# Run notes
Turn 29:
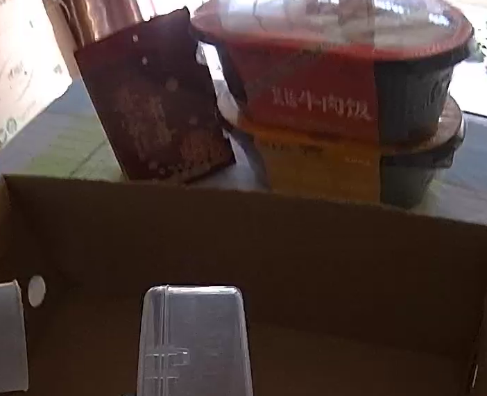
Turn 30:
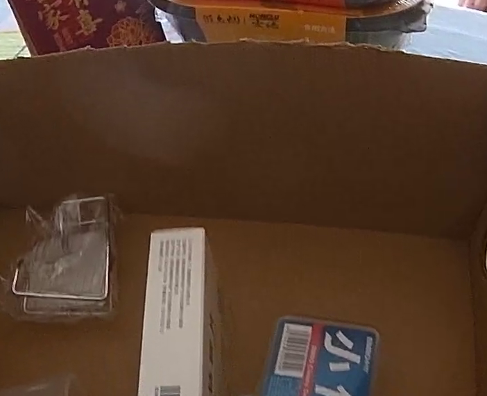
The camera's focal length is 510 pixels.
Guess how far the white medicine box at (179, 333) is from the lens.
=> 20.3 cm
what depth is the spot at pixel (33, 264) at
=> 28.7 cm
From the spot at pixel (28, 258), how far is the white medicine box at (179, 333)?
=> 13.6 cm
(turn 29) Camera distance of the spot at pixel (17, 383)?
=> 20.3 cm
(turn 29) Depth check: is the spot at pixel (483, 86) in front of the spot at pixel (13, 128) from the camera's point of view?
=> no
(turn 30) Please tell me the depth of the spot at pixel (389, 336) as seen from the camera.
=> 27.0 cm
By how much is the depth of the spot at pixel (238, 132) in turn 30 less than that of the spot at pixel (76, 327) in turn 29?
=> 12.8 cm
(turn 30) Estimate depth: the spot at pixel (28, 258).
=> 29.1 cm
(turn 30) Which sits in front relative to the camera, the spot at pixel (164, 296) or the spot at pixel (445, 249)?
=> the spot at pixel (164, 296)
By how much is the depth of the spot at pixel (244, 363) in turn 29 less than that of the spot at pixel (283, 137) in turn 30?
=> 14.7 cm
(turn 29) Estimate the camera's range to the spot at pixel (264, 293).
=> 35.4 cm
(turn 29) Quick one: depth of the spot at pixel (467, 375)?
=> 30.8 cm
